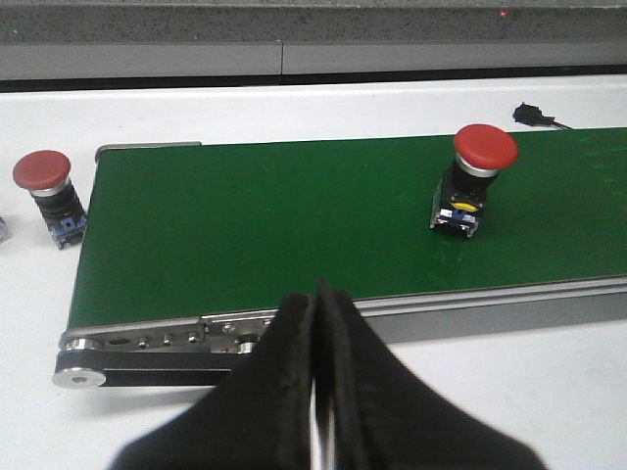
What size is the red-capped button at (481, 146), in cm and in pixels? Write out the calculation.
True span: about 3.7 cm
Opposite edges: (456, 146), (516, 146)
Apparent span = 516 - 456 = 60 px
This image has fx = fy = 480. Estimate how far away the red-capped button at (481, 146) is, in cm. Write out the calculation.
Distance from the camera = focal length * true span / apparent span = 480 * 3.7 / 60 = 29.6 cm
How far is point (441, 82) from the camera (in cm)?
57.9
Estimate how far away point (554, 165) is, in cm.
39.6
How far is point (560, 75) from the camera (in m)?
0.612
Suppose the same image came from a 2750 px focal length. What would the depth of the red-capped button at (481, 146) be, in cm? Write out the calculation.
Distance from the camera = focal length * true span / apparent span = 2750 * 3.7 / 60 = 169.6 cm
